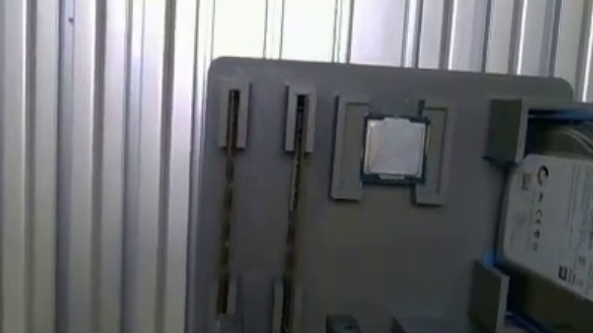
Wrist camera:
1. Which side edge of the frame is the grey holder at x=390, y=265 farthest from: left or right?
Left.
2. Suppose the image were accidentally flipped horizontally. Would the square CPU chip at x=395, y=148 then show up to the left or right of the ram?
Left.
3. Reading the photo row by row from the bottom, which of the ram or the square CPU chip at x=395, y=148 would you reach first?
The ram.
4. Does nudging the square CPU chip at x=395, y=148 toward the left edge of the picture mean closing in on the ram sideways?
Yes.
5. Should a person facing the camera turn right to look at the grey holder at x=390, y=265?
No.
